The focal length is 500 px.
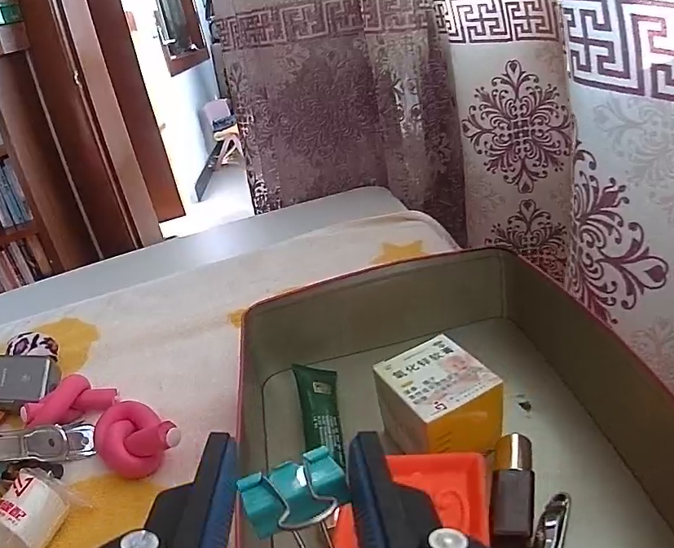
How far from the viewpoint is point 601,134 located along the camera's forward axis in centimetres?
22.7

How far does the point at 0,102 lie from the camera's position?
3.533 ft

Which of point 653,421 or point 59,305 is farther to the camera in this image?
point 59,305

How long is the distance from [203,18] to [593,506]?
404.3 cm

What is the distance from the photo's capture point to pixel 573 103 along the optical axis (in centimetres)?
24.2

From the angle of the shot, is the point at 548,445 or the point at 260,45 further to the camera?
the point at 260,45

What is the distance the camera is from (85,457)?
283mm

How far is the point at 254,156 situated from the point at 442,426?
543mm

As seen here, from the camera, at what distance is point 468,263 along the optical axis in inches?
12.19

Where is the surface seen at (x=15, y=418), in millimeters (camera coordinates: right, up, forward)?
(-258, -113, 331)

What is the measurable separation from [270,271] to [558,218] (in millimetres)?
318

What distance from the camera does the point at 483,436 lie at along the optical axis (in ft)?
0.731

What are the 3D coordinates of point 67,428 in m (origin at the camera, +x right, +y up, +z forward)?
(-0.176, -0.099, 0.282)

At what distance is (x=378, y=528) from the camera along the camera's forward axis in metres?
0.083

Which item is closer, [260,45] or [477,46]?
[477,46]

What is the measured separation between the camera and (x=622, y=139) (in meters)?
0.218

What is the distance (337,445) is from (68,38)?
58.22 inches

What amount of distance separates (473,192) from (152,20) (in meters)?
2.685

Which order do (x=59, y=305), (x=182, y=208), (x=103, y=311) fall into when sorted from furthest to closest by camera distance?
(x=182, y=208), (x=59, y=305), (x=103, y=311)

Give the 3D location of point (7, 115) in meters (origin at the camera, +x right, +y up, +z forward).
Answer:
(-0.885, 0.462, 1.110)

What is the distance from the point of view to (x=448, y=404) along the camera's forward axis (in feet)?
0.691

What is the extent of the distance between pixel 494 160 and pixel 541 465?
0.365 metres

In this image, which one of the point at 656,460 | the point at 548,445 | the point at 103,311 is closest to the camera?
the point at 656,460
